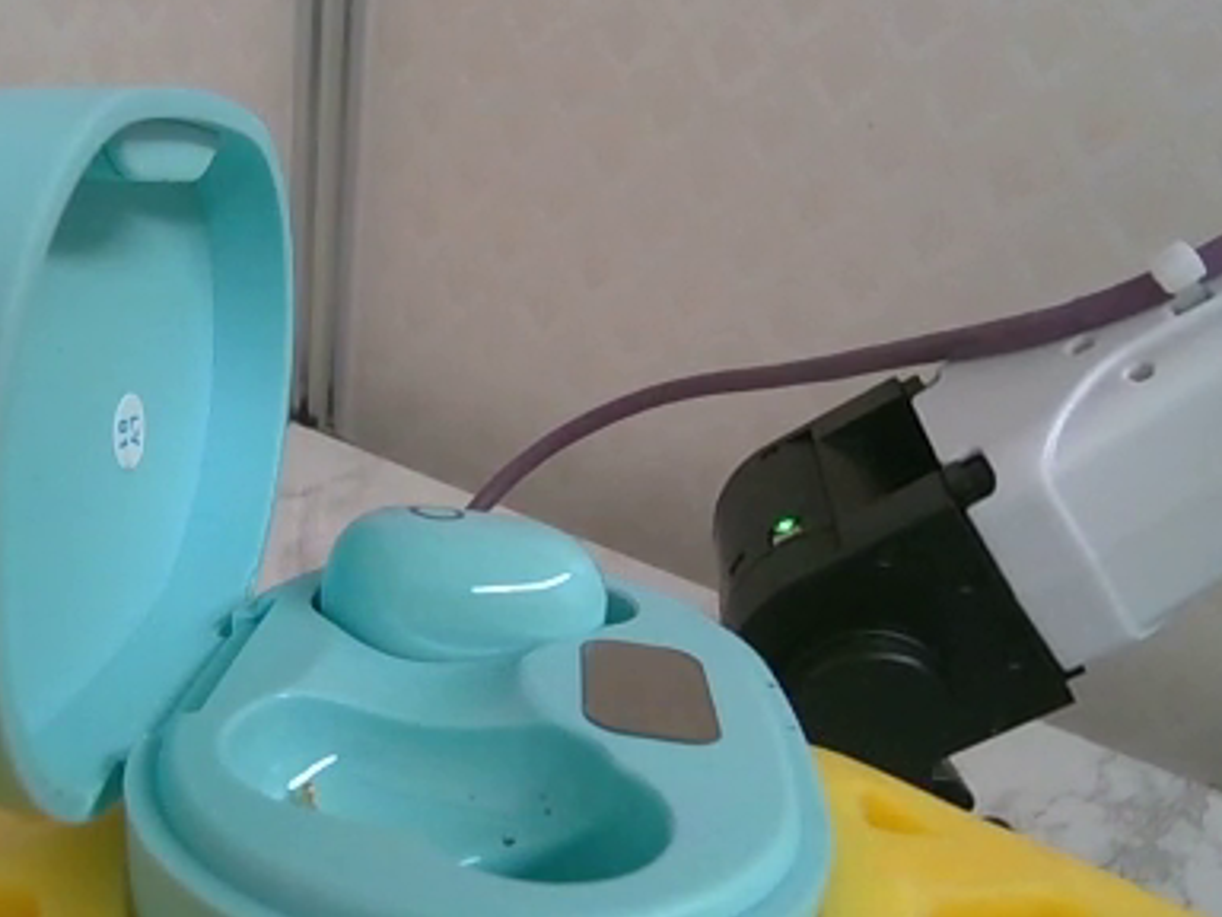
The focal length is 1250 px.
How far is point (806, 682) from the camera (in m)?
0.254
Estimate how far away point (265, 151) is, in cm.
8.7
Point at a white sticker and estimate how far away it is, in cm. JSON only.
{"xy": [132, 428], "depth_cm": 8.9}
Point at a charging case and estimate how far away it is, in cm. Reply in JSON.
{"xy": [478, 915], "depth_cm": 5.4}
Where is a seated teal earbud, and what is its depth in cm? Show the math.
Pixel: (443, 587)
Endpoints: (321, 573), (606, 601)
Size in the image = √((606 - 321)² + (601 - 573)²) = 286 px
True size ≈ 2.1 cm
Distance from the camera = focal length · true size / size in the image = 1250 · 2.1 / 286 = 9.2 cm
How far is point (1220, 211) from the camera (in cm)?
61.2
